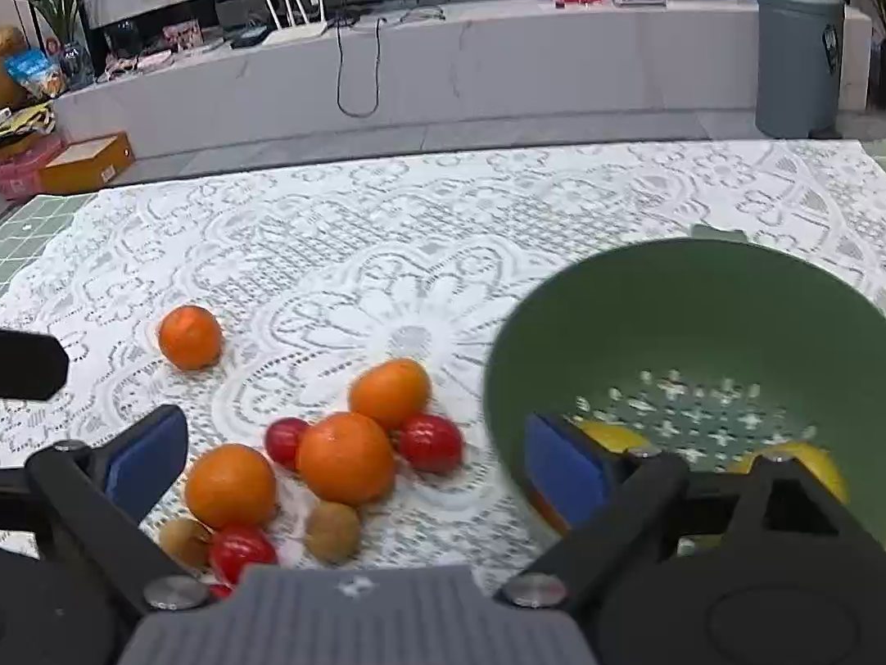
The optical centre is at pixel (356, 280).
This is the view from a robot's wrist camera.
Q: What is the 3D position of the green colander relative to the camera, given as x, y, z in centimetres with axes x right, y down, z forward?
A: [19.5, 4.3, 28.8]
Q: Assuming the axes x right, y down, z forward, what is the location of the tangerine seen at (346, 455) in centimetres relative to the camera?
A: [-0.4, 8.6, 27.6]
